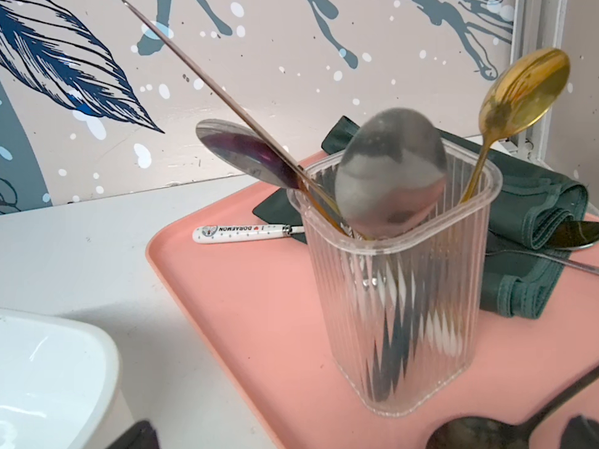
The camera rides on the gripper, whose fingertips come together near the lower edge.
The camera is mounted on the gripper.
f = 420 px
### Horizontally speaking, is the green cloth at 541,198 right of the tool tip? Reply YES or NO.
YES

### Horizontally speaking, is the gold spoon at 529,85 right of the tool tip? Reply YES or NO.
YES

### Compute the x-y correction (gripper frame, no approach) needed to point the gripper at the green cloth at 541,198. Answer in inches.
right 5.4 in, then down 2.0 in

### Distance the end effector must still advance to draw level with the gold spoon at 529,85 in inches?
approximately 5.6 in

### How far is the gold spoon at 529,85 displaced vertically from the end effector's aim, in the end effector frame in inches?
up 1.8 in

